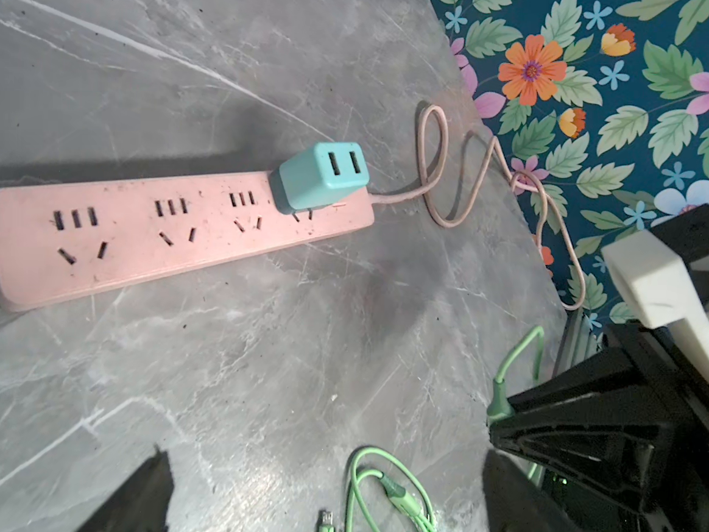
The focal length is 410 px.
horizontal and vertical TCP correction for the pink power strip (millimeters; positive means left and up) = 108, 12
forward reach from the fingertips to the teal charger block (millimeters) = 150
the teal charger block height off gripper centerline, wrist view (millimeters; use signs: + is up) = 20
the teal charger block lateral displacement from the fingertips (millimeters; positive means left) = 6
